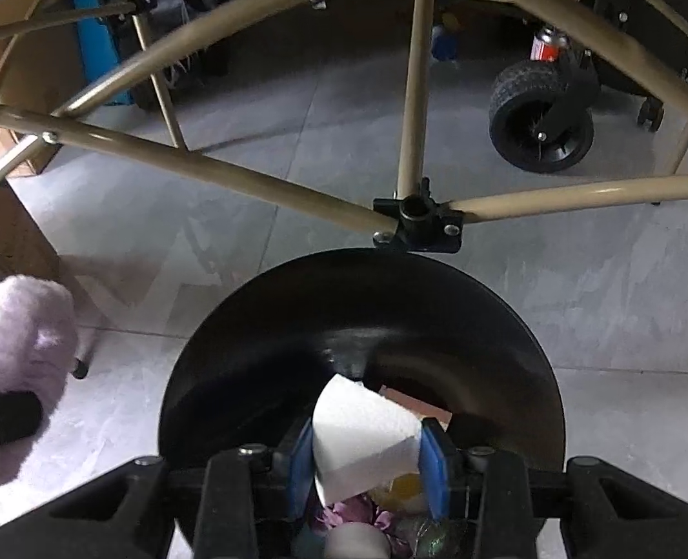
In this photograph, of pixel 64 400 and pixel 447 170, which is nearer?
pixel 64 400

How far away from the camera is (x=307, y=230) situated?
2.236 feet

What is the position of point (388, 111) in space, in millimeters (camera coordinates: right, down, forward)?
(80, -312, 847)

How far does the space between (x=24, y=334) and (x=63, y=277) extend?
591 millimetres

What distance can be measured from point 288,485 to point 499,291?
0.555 metres

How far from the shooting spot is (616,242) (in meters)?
0.643

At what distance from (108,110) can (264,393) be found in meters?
0.884

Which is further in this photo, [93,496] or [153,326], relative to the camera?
[153,326]

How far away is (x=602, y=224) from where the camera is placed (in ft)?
2.178

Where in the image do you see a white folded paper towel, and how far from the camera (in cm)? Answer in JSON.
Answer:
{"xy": [366, 445], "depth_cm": 13.1}

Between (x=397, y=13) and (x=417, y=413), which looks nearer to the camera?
(x=417, y=413)

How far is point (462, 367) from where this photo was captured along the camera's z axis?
0.368 metres

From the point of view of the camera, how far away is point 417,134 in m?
0.278

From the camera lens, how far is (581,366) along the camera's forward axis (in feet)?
1.744

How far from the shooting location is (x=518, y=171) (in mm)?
737

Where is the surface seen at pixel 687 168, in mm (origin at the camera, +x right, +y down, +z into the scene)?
(665, -232, 747)

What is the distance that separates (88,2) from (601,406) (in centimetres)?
107.1

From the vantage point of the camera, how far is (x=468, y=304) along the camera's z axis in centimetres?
29.6
